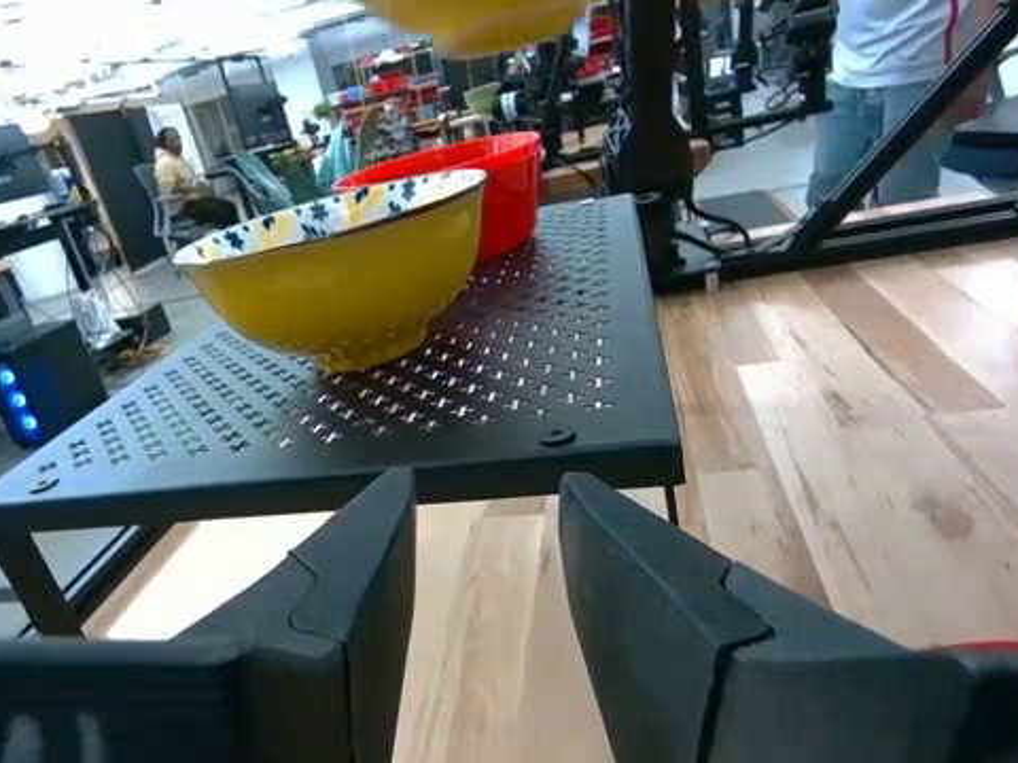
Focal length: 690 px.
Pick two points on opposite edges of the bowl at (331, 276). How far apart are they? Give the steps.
Real span ≈ 9.4 cm
Opposite edges: (225, 319), (475, 243)
Apparent span = √((475 - 225)² + (319 - 243)²) = 261 px
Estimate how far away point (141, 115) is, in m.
4.332
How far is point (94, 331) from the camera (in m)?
3.774
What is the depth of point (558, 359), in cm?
22.8
